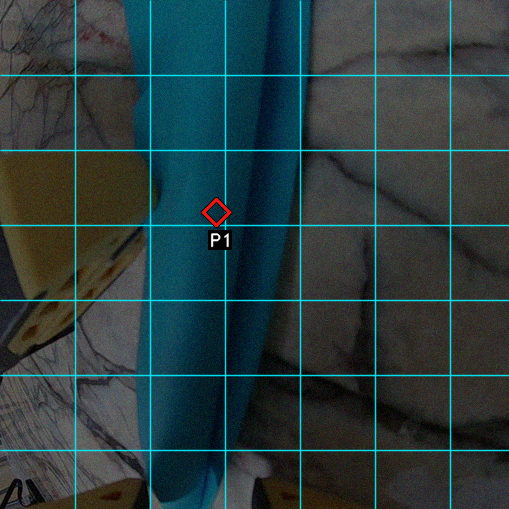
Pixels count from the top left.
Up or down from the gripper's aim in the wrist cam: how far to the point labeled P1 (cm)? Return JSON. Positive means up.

{"up_cm": 6.4}

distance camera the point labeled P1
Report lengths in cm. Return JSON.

{"estimate_cm": 6.9}

